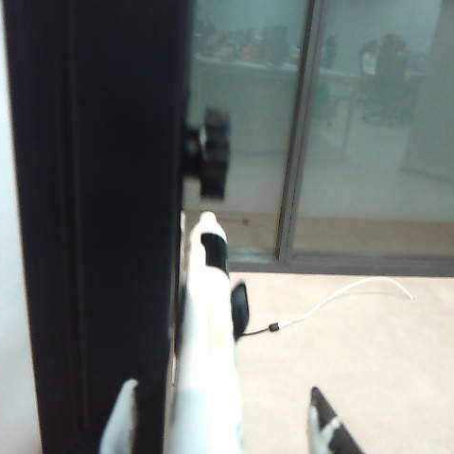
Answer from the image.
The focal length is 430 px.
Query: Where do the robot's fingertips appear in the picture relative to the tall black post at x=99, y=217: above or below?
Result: Below
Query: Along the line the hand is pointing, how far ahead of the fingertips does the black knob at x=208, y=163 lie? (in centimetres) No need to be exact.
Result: 2 centimetres
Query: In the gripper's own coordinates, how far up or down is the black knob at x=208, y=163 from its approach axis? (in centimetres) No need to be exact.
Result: 5 centimetres up
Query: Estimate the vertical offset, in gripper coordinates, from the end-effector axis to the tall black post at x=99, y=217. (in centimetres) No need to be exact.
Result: 4 centimetres up
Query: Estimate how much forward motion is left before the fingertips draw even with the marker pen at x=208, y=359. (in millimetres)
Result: 7 millimetres
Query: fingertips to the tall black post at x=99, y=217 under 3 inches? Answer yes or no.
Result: Yes
